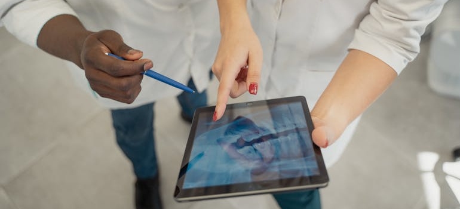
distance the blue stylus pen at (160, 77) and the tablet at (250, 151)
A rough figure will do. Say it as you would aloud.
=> one hundred fifty-three millimetres
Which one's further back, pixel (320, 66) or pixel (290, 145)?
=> pixel (320, 66)
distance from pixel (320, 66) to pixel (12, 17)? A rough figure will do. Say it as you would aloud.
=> four hundred forty millimetres
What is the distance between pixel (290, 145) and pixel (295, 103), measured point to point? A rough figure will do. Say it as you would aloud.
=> fifty-nine millimetres
